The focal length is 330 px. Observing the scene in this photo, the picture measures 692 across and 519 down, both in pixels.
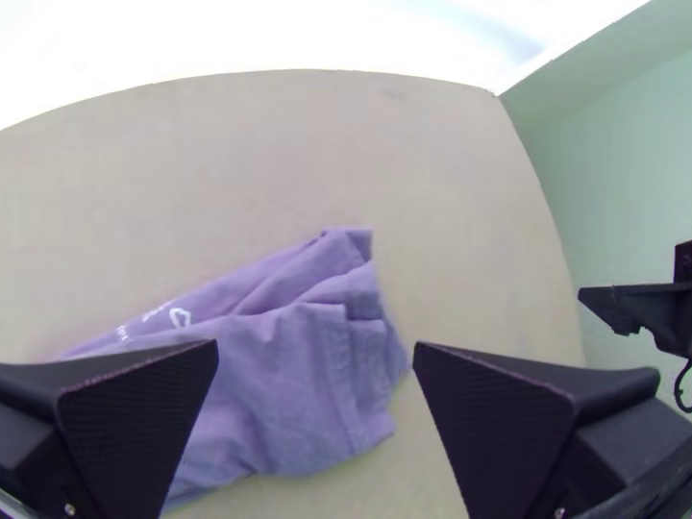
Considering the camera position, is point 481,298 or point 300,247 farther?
point 481,298

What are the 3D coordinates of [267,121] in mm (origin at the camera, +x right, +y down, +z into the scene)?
(-78, -142, 313)

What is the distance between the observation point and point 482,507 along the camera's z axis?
62 millimetres

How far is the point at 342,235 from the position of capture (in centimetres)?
27.0

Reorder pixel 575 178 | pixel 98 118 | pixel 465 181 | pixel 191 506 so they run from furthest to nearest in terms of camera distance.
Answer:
pixel 575 178, pixel 465 181, pixel 98 118, pixel 191 506

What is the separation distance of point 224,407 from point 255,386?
30 mm

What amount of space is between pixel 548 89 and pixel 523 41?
29.51 inches

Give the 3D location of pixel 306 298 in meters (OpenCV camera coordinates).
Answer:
(-0.029, 0.029, 0.243)

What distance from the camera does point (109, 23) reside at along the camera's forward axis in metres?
0.207

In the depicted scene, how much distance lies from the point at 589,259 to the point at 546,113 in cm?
69.0

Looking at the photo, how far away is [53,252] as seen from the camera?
0.628ft

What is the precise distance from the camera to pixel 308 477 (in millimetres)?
250

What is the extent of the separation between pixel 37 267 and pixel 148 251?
4.09 inches

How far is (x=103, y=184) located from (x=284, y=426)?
0.251 meters

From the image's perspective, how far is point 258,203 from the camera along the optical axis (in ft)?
0.948

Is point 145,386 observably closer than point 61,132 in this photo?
Yes

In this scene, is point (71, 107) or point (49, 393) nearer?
point (49, 393)

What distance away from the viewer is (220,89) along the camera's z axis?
296mm

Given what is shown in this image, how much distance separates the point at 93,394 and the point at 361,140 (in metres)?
0.366

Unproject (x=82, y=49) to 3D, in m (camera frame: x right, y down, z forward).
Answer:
(-0.272, -0.230, 0.213)

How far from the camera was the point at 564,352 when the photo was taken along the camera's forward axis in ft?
1.634

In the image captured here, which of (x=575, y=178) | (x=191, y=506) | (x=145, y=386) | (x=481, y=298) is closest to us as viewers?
(x=145, y=386)

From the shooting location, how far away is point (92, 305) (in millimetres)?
202
